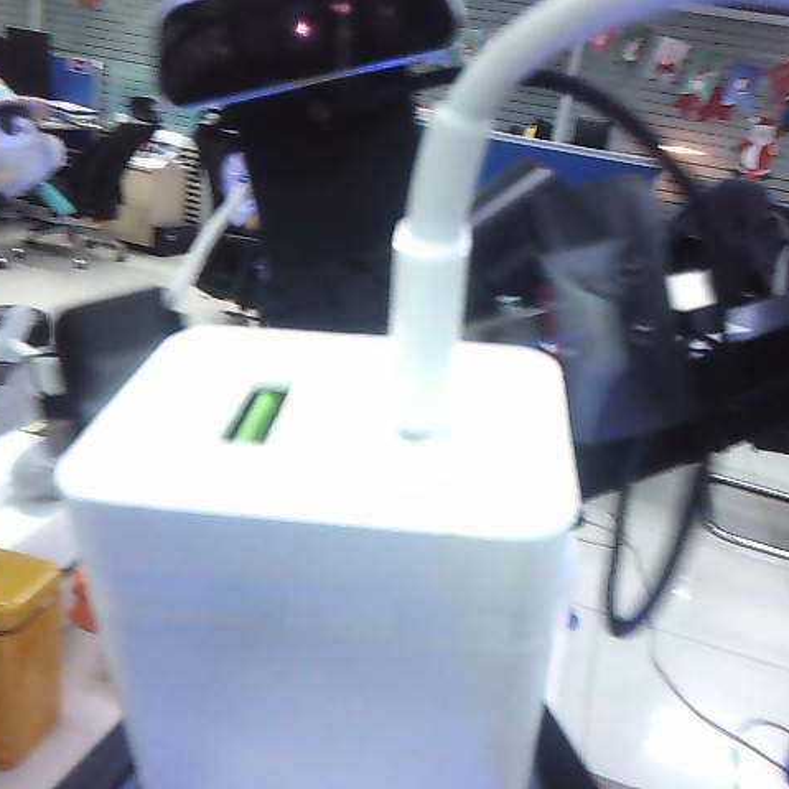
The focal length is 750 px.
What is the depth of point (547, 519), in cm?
6.0
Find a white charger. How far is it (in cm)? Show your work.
Pixel: (325, 557)
Endpoints: (81, 557), (564, 557)
Span in the image = 564 - 81 = 483 px
Real span: about 4.1 cm
Distance from the camera = focal length * real span / span in the image = 750 * 4.1 / 483 = 6.4 cm
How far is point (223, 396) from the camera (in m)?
0.072
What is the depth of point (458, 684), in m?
0.069
